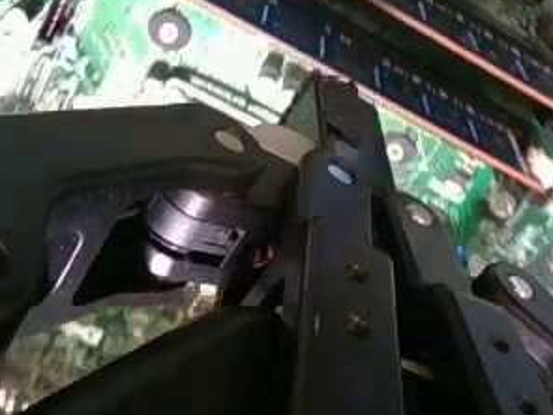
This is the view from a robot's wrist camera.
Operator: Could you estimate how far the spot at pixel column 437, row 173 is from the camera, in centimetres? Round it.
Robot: 23 centimetres
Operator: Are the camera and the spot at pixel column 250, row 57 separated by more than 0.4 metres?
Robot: No
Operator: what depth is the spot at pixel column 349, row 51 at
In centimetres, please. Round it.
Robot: 19 centimetres
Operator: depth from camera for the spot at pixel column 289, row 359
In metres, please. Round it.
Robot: 0.08 metres
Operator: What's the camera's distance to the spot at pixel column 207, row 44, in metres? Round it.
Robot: 0.21 metres
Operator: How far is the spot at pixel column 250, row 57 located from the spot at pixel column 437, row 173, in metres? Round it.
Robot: 0.07 metres
